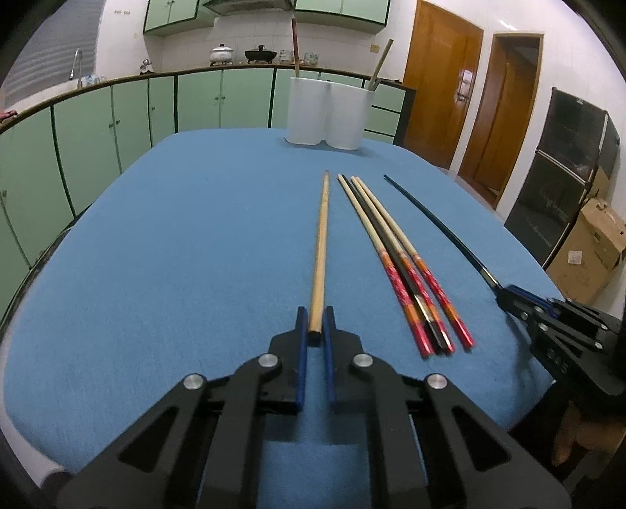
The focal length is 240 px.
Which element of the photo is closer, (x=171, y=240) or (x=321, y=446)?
(x=321, y=446)

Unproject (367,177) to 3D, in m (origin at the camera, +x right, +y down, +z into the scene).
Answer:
(0.073, -0.108, 0.309)

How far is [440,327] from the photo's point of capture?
12.9 cm

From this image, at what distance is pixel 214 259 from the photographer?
0.504 feet

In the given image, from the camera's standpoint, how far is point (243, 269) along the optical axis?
151 mm

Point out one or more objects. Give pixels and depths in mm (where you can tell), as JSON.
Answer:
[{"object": "cardboard box", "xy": [590, 251]}, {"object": "plain wooden chopstick", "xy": [321, 243], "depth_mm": 175}, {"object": "white two-cup holder", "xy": [326, 114], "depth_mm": 368}, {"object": "blue table", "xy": [175, 255], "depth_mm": 151}]

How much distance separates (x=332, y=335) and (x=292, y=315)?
36 mm

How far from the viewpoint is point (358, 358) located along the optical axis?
0.257ft

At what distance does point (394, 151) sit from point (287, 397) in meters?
0.518

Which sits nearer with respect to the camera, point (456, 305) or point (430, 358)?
point (430, 358)

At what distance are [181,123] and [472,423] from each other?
2492 millimetres

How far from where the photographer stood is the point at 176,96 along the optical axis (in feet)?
5.087

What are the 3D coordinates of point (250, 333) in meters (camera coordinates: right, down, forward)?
(-0.033, 0.039, 0.118)

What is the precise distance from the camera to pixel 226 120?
1776 mm

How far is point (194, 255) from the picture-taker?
0.154 meters

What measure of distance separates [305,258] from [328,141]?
0.325m

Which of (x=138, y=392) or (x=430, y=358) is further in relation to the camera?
(x=430, y=358)

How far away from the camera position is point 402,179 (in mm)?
331
